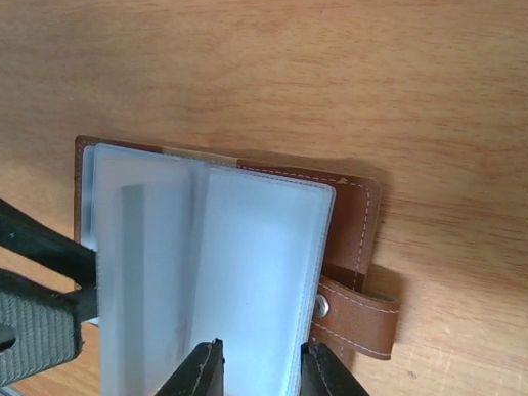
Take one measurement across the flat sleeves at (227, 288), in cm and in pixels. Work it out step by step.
True span ≈ 7.3 cm
Edge pixels: (98, 291), (316, 286)
Span in the image = √((316 - 98)² + (291 - 286)²) = 218 px
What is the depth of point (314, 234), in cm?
13.7
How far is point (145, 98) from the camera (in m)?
0.190
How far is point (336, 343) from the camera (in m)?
0.146
